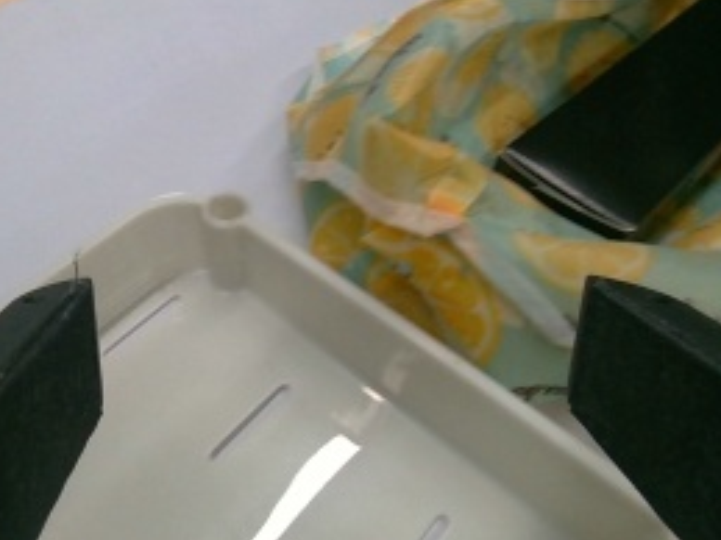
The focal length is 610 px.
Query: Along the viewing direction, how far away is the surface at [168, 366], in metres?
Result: It's 0.203 metres away.
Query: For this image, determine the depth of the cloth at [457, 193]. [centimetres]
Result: Close to 16.7 centimetres.
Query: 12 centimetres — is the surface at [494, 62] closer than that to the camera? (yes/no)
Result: no
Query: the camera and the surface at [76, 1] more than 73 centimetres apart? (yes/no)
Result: no
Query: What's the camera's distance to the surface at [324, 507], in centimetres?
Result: 18.1 centimetres.
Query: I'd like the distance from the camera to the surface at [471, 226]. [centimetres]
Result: The depth is 16.7 centimetres.
